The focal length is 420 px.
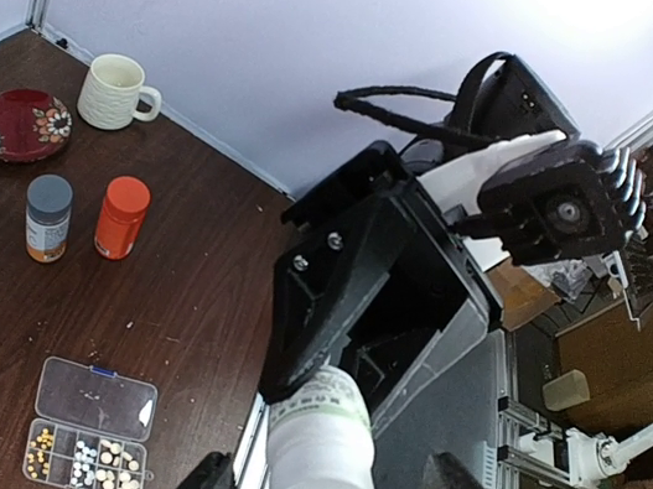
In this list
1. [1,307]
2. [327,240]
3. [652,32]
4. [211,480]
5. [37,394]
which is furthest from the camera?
[652,32]

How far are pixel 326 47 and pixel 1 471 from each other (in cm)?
70.9

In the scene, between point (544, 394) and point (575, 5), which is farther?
point (544, 394)

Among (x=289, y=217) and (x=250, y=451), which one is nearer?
(x=289, y=217)

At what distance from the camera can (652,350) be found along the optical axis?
2.041 meters

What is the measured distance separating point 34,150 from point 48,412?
0.365 metres

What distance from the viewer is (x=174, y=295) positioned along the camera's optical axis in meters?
0.521

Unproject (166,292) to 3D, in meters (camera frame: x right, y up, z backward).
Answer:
(-0.209, -0.062, -0.515)

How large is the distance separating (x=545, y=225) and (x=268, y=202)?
0.620m

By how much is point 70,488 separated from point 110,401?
0.108 metres

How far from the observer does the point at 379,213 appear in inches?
5.72

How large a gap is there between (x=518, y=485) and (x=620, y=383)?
212.2 centimetres

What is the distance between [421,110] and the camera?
2.145ft

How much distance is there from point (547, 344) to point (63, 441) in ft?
10.056

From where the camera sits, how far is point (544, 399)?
2325 millimetres

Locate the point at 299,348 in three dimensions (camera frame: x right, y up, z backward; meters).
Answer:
(-0.008, -0.031, -0.123)

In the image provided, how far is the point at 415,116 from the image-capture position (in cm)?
66.3

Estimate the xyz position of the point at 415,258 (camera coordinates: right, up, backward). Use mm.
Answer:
(35, -5, -163)

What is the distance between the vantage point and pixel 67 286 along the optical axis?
0.437 m

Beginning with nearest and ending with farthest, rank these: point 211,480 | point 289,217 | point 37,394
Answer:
point 211,480 → point 289,217 → point 37,394

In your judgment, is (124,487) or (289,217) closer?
(289,217)

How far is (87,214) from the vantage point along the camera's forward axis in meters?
0.502

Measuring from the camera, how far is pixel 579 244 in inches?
4.70
